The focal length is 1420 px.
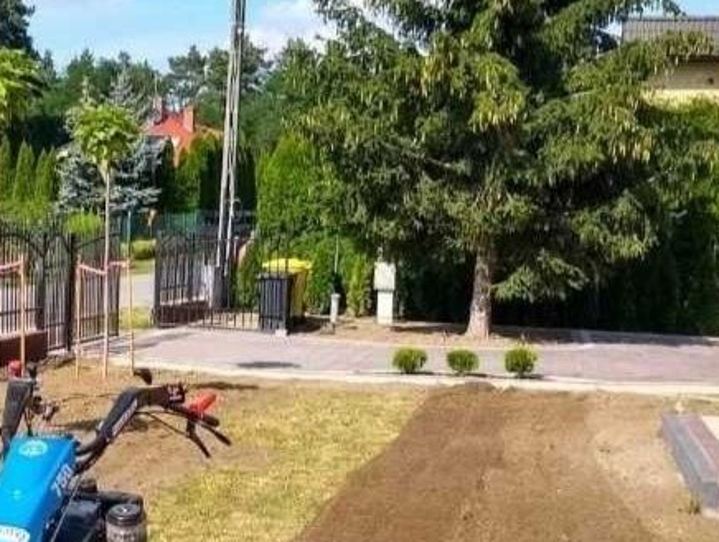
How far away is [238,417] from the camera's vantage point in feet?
45.1

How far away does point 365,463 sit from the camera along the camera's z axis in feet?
37.7

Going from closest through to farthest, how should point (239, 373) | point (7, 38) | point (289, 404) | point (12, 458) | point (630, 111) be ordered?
1. point (12, 458)
2. point (289, 404)
3. point (239, 373)
4. point (630, 111)
5. point (7, 38)

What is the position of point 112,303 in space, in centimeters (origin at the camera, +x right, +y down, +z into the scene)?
(-337, 45, 1925)

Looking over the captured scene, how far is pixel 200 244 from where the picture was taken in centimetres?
2519

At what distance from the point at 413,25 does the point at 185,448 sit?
1217 cm

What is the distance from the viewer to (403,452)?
12221 mm

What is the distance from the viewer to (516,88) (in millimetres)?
21116

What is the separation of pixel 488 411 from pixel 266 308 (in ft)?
28.8

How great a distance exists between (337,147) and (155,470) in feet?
38.3

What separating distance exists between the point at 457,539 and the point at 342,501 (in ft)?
3.86

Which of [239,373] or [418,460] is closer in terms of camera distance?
[418,460]

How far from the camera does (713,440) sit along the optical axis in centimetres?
1170

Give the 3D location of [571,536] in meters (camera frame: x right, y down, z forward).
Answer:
(1.32, 1.67, 9.14)

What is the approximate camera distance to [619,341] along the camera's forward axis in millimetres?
23795

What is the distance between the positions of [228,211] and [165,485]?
50.6 feet

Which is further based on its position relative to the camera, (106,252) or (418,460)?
(106,252)

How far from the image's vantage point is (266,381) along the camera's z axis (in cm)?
1704

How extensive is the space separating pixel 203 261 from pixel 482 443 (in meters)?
13.2

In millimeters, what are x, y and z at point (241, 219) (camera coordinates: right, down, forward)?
(-2660, -1154, 32068)

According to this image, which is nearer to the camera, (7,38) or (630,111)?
(630,111)

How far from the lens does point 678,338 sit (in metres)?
24.9

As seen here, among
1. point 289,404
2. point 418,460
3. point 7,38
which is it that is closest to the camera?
point 418,460
